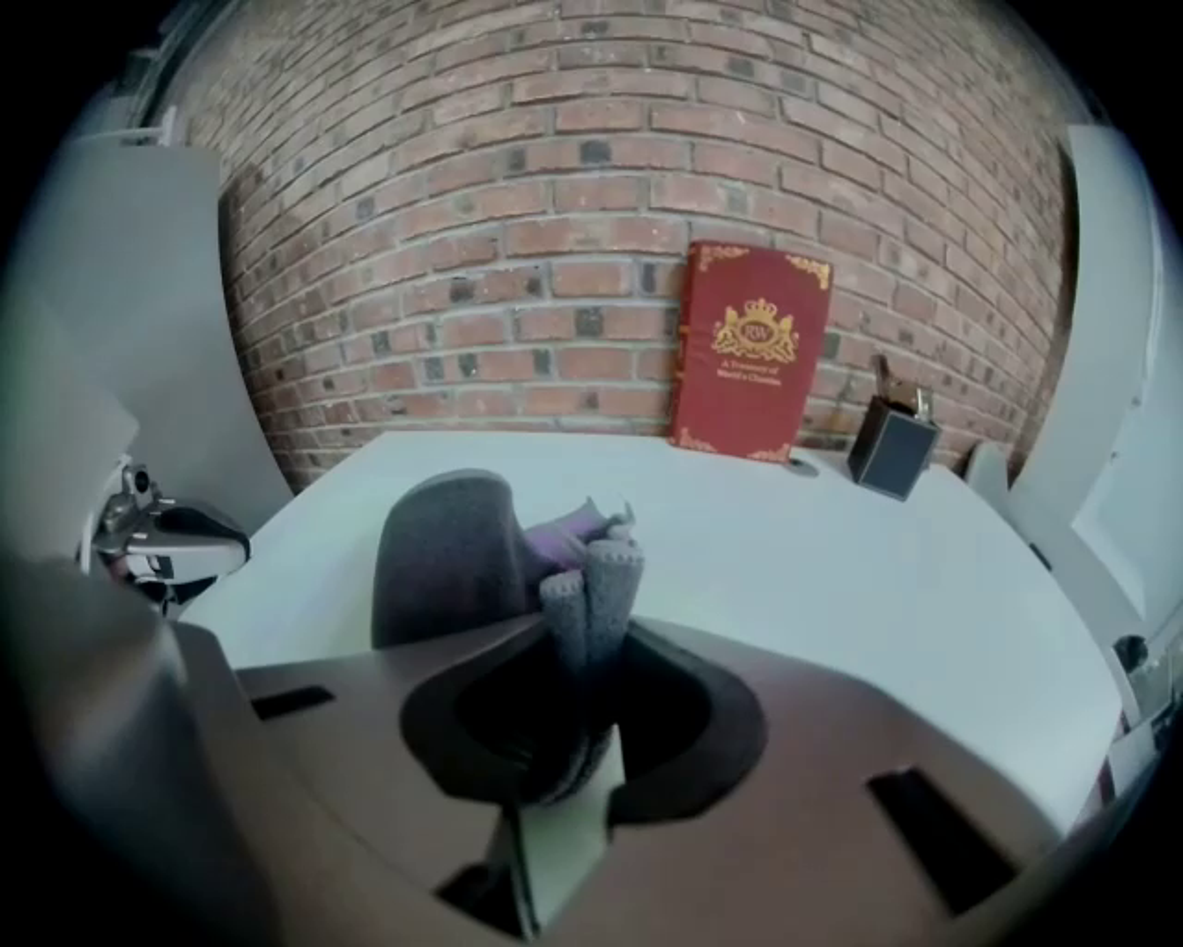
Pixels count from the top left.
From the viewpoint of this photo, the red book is 29.0 cm away.
